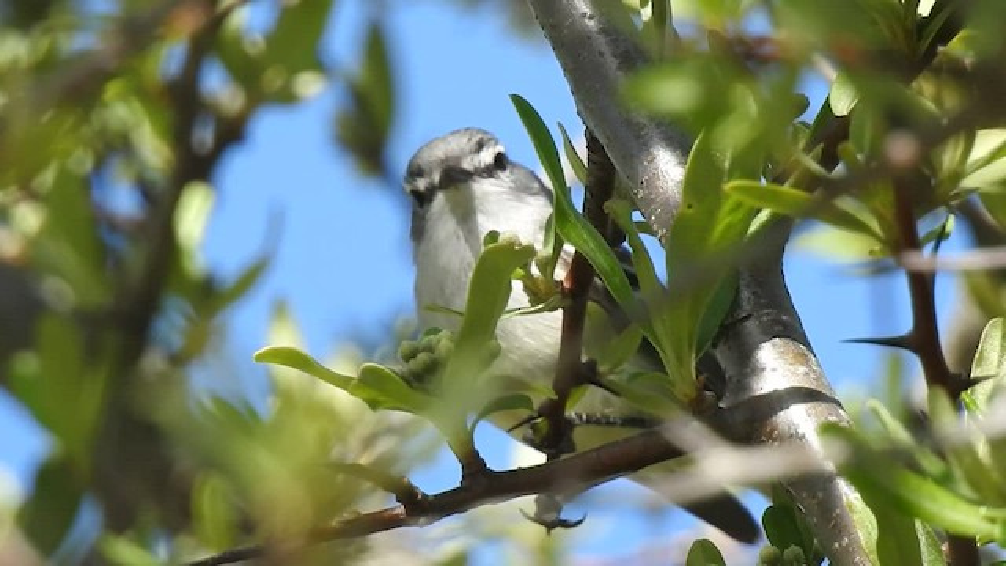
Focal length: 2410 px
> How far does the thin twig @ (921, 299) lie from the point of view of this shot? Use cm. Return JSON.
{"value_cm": 38.3}
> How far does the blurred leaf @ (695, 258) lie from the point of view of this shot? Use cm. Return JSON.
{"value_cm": 41.5}
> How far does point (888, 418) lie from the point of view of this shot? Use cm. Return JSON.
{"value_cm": 38.1}
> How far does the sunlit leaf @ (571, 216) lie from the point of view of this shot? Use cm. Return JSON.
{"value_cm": 44.3}
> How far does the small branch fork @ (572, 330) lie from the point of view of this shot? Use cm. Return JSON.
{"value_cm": 48.7}
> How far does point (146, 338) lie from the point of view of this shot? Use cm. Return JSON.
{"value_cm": 64.0}
